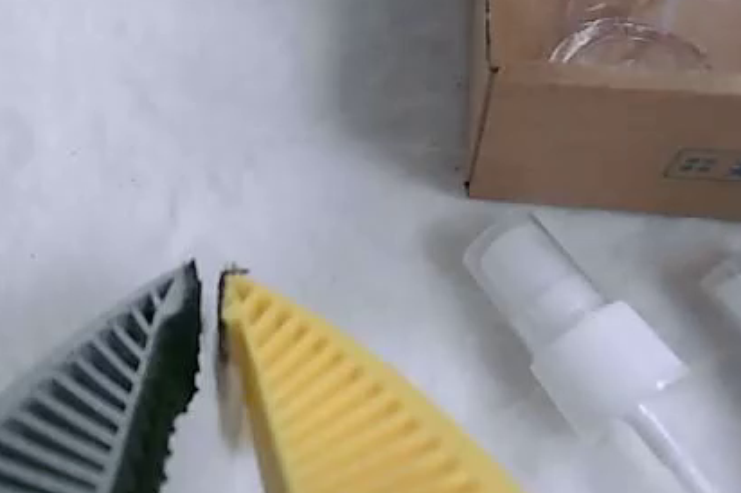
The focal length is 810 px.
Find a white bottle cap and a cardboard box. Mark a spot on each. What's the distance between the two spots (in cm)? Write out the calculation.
White bottle cap: pixel (524, 270), depth ~ 16.4 cm
Cardboard box: pixel (714, 144), depth ~ 13.6 cm
Offset across the image ~ 3.4 cm
Depth offset = 16.4 - 13.6 = 2.8 cm
Distance = sqrt(offset across the image**2 + depth offset**2) = sqrt(3.4**2 + 2.8**2) = 4.4 cm
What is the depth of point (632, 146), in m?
0.142
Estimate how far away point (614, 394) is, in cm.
14.8
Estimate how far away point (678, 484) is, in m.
0.146
